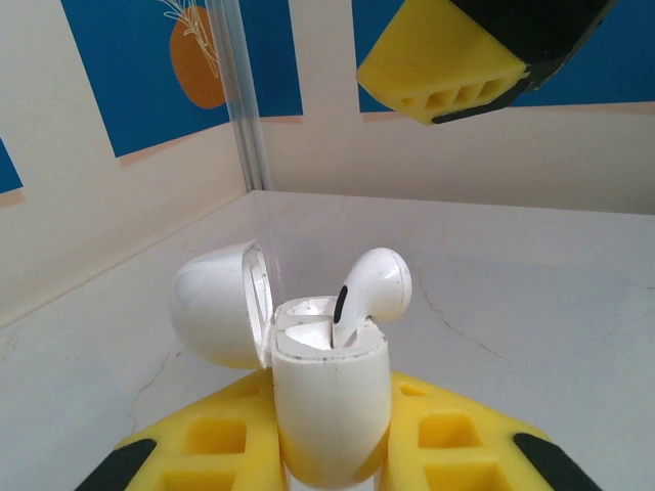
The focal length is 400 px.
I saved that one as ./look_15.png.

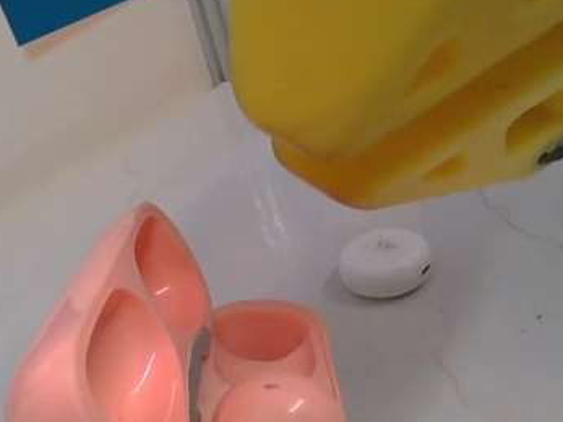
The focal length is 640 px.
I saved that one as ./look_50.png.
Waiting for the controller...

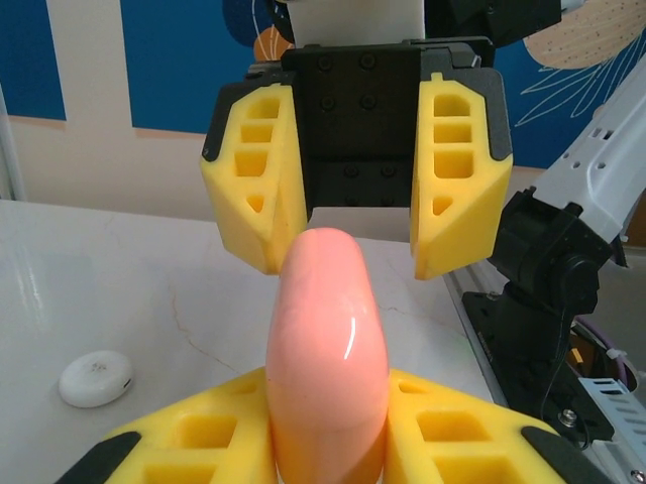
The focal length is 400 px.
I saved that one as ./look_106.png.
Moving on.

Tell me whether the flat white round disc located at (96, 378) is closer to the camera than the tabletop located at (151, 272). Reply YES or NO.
YES
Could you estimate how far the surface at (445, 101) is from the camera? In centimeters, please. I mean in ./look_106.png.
12.5 centimeters
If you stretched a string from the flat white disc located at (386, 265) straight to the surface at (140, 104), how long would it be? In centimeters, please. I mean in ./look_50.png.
50.4 centimeters
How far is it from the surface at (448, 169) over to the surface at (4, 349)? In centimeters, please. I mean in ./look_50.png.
37.2 centimeters
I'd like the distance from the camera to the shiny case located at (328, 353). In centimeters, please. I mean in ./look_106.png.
6.1 centimeters
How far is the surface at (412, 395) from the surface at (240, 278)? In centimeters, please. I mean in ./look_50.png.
15.0 centimeters
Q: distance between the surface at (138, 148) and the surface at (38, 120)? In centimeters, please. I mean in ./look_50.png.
10.3 centimeters
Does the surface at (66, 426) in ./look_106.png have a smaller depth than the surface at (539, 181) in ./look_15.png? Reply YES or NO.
YES
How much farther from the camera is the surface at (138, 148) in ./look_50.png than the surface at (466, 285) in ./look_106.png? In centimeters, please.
16.1 centimeters
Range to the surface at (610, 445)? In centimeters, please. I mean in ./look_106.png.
29.8 centimeters
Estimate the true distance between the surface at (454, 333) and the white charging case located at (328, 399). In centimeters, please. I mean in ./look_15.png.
30.0 centimeters
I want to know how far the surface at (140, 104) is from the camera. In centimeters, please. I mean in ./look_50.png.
75.7 centimeters
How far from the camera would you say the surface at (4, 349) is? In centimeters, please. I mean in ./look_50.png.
38.3 centimeters
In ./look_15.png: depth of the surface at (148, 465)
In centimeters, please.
5.9 centimeters
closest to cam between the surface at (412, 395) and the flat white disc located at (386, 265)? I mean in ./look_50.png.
the surface at (412, 395)
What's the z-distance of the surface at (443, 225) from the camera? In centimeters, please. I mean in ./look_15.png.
53.3 centimeters
